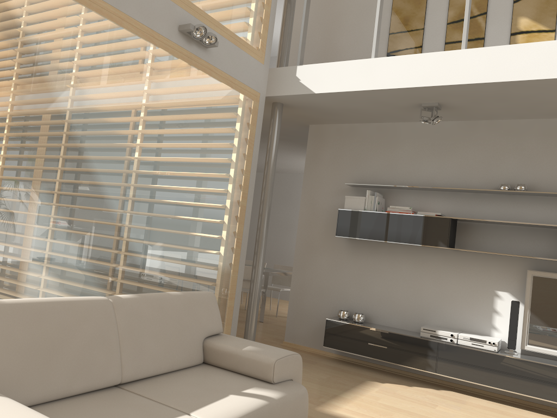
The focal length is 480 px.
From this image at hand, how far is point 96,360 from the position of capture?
229 centimetres

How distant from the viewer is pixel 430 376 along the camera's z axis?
4.90 metres

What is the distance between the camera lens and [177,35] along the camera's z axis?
3870 mm

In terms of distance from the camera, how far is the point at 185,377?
2.65 m

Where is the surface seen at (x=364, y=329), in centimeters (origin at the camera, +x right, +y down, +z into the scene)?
(89, 124, 501)

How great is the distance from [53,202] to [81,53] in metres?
0.99

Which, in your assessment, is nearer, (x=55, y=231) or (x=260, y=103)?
(x=55, y=231)

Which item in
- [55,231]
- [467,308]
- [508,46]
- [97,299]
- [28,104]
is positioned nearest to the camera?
[97,299]

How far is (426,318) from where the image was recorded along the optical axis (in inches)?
196

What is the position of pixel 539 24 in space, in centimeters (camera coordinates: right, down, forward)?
(258, -182, 476)

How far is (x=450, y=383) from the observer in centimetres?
479

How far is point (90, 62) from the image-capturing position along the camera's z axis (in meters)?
3.21

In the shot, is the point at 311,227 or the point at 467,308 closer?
the point at 467,308

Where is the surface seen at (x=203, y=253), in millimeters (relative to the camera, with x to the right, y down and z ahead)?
(-676, 398, 4331)

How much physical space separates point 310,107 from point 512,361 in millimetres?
3144

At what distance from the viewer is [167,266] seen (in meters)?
3.96

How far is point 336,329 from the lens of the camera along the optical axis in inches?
203

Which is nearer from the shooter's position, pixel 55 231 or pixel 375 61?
pixel 55 231

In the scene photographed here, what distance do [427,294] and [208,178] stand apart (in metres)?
2.56

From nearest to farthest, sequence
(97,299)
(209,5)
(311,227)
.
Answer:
(97,299) → (209,5) → (311,227)

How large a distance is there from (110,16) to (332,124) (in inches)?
122

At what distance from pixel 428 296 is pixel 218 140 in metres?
2.67

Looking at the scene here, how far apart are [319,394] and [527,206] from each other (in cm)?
265
